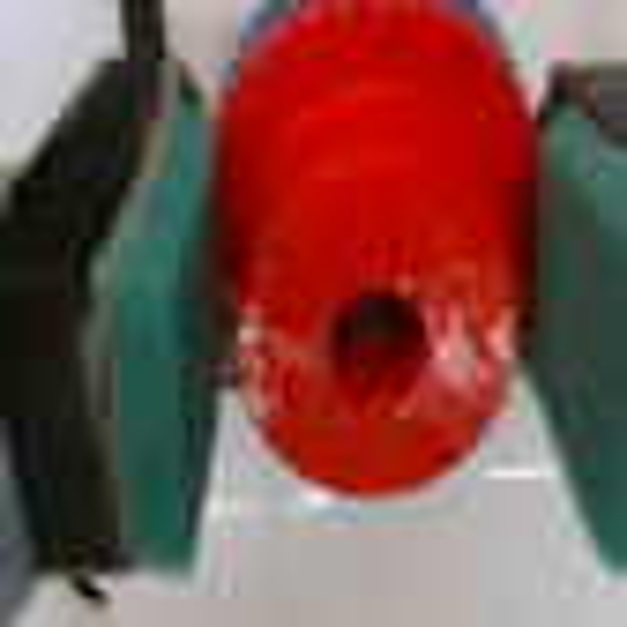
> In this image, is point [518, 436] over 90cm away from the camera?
no
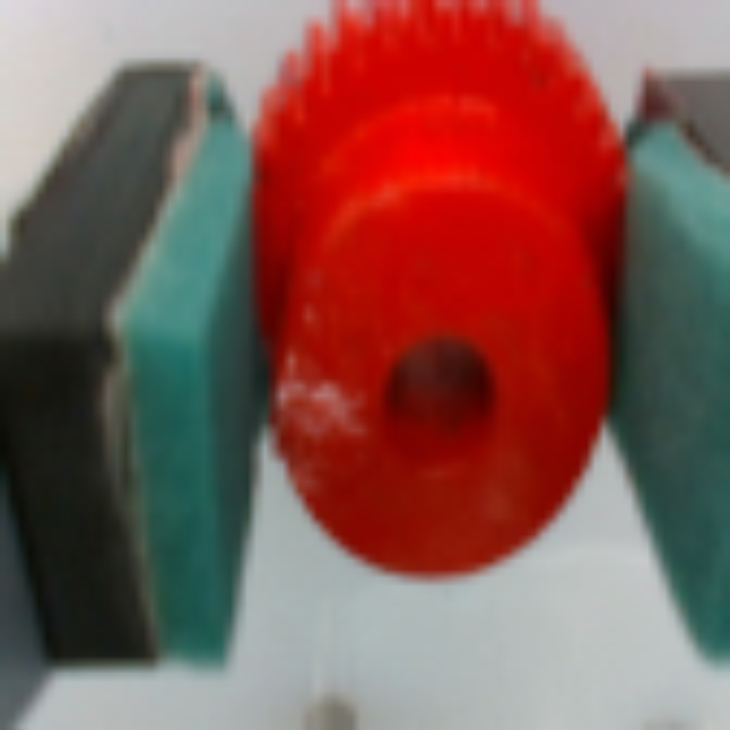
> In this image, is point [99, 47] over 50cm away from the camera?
no
